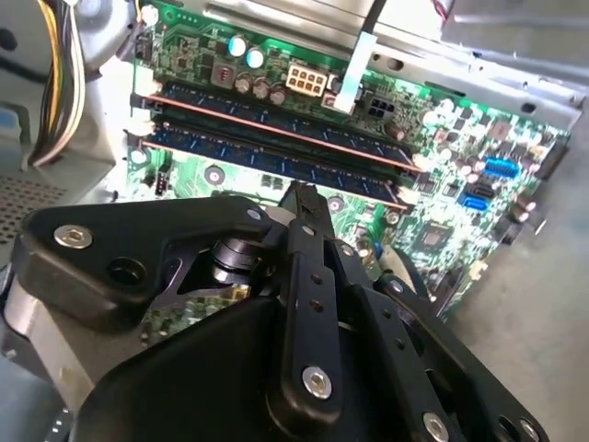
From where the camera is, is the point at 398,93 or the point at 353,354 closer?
the point at 353,354

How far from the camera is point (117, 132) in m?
0.209

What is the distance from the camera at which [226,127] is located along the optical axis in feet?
0.632

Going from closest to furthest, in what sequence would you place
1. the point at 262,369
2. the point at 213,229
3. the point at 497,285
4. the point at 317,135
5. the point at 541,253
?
1. the point at 262,369
2. the point at 213,229
3. the point at 317,135
4. the point at 541,253
5. the point at 497,285

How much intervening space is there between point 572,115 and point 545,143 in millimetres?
23

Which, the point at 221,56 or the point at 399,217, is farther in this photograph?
the point at 399,217

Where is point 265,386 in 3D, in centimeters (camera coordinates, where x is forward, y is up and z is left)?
(6.5, -3.0, 0.5)

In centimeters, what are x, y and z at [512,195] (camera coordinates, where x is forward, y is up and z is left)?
(22.9, 1.6, -13.8)

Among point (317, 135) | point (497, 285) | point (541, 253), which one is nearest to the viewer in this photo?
point (317, 135)

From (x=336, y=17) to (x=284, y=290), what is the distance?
0.528ft

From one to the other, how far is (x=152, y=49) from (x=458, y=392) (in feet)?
0.629

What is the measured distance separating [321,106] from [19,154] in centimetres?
16.9

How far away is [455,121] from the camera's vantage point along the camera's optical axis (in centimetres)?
20.3

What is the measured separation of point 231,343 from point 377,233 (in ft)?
0.601

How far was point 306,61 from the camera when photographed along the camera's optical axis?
0.184 metres

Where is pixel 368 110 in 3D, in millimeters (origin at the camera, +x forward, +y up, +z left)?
(189, 57, -39)

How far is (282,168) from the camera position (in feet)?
0.617

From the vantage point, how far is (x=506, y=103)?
20.9cm

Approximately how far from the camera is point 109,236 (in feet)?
0.243

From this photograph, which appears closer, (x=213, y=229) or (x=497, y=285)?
(x=213, y=229)

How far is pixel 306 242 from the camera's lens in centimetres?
11.4

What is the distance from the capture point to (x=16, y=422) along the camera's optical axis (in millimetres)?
164

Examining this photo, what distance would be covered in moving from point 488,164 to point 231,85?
0.153m
